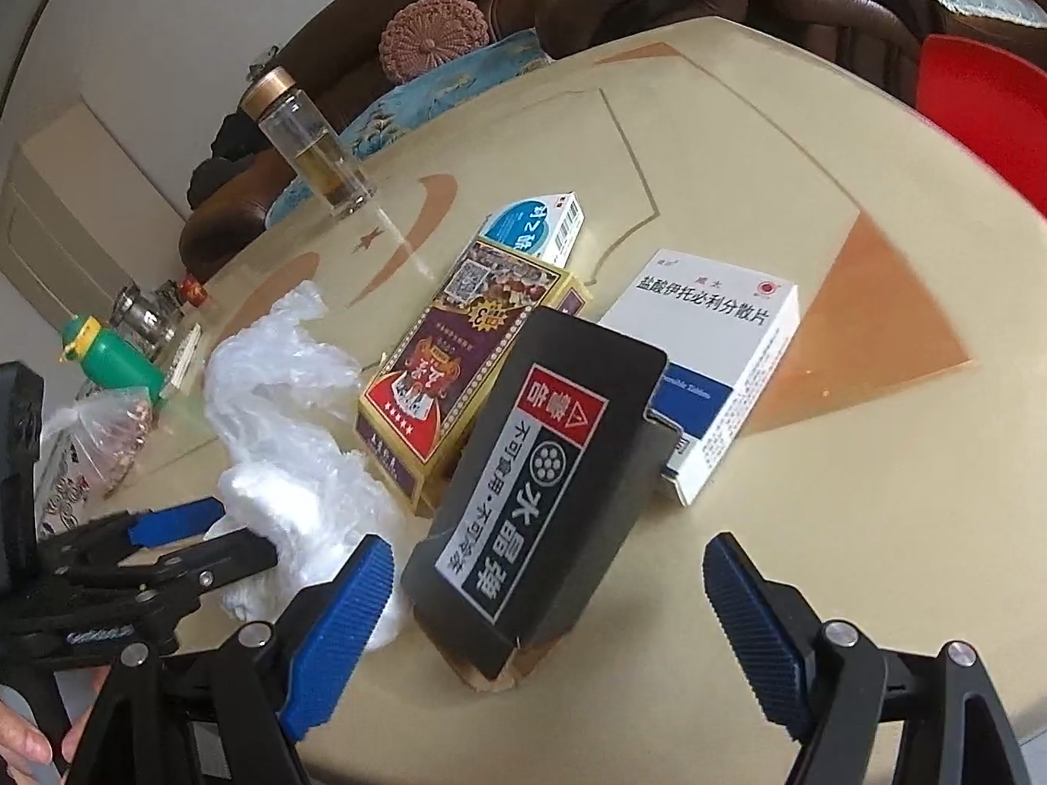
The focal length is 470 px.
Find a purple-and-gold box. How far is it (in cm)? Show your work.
Position in the image: (469, 359)
Edges: (383, 468), (537, 257)
Size in the image = √((537 − 383)² + (468 − 257)²) = 261 px
Actual size ≈ 10.1 cm
Depth = focal length × actual size / size in the image = 470 × 10.1 / 261 = 18.2 cm
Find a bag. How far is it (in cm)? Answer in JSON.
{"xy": [286, 428], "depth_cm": 15.5}
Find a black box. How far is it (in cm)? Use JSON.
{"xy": [545, 473], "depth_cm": 12.0}
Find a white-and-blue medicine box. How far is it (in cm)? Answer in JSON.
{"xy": [711, 359], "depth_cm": 14.0}
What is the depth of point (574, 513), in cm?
11.3
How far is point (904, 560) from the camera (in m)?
0.101
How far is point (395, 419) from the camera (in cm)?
17.7
